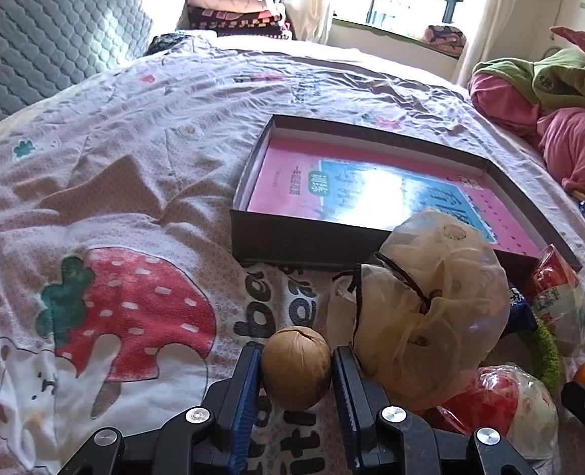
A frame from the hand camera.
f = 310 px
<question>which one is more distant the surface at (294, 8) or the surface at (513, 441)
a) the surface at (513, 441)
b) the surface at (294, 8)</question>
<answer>b)</answer>
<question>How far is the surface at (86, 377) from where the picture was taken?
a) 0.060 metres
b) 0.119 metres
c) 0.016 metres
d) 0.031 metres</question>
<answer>b)</answer>
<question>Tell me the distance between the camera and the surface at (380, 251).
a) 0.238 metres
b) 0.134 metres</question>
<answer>b)</answer>
